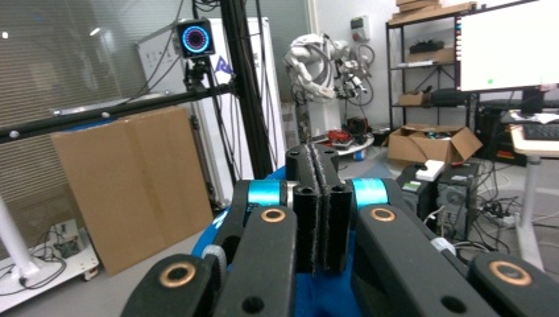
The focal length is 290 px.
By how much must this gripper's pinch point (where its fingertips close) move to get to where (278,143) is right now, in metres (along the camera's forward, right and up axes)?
(2.403, -0.015, 0.135)

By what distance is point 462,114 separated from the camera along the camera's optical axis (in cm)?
271.4

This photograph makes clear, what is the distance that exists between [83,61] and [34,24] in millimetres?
318

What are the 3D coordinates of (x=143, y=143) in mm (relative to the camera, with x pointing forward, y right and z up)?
(1722, -822, 88)

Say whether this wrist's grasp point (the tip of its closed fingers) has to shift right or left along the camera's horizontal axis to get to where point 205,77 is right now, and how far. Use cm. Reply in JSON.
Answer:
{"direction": "left", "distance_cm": 35.8}

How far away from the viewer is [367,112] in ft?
11.37

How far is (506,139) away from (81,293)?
315.5 cm

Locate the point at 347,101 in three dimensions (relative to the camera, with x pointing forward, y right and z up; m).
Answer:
(3.552, 0.840, 0.705)

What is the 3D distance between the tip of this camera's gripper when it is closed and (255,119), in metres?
1.29

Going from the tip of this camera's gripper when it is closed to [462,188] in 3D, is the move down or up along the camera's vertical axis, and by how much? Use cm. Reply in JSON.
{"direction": "down", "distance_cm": 15.1}

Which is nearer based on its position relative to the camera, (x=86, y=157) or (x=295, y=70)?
(x=86, y=157)

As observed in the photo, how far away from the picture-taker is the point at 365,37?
324.1cm

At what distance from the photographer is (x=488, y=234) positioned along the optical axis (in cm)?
158.7

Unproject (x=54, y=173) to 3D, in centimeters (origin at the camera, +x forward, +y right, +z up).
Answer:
(195.3, -154.4, -10.7)

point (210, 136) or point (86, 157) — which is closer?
point (86, 157)

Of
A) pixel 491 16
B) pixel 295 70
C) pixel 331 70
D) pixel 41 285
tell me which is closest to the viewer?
pixel 491 16

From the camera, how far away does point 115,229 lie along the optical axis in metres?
1.68

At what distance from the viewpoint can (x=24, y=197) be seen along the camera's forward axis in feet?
6.10

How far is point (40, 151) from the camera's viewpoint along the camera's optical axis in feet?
6.18

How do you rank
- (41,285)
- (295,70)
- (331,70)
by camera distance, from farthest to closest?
(331,70) > (295,70) > (41,285)

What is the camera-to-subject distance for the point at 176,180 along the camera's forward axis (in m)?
1.89

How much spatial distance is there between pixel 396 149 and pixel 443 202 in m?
1.08

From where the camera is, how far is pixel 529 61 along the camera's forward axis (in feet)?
4.04

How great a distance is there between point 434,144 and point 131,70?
8.234ft

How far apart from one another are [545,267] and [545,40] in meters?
1.01

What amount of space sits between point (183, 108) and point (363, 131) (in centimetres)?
208.0

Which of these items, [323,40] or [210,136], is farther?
[323,40]
